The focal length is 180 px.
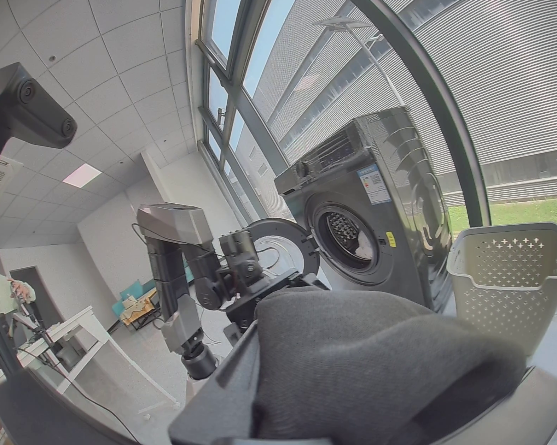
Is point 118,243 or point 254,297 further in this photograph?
point 118,243

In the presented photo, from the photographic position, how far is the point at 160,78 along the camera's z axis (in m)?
1.834

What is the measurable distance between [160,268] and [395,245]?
628mm

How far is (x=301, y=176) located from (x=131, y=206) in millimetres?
5066

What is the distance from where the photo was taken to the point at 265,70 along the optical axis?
1317mm

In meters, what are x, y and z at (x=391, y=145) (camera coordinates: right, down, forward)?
(0.330, -0.226, 0.462)

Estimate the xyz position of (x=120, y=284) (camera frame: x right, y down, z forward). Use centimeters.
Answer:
(-408.7, 160.7, 372.5)

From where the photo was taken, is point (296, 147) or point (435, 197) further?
point (296, 147)

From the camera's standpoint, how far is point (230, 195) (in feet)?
14.722

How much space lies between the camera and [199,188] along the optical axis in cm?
455.9

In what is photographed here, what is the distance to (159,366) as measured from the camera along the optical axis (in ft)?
4.809

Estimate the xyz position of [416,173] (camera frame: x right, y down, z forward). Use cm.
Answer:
(45.7, -16.4, 50.9)

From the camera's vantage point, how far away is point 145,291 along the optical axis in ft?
12.309

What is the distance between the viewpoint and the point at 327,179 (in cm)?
60.6

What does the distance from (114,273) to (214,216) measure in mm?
3136

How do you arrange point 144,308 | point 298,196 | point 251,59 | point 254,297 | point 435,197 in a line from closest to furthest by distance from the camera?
point 254,297 → point 435,197 → point 298,196 → point 251,59 → point 144,308

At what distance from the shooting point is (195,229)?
31.2cm

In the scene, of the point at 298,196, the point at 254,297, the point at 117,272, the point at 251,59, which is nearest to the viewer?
the point at 254,297

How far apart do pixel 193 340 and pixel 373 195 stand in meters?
0.615

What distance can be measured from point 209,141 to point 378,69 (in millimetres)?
4200

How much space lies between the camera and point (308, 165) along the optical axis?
650 millimetres

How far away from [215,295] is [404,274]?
1.882 ft

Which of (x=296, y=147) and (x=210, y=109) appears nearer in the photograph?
(x=296, y=147)
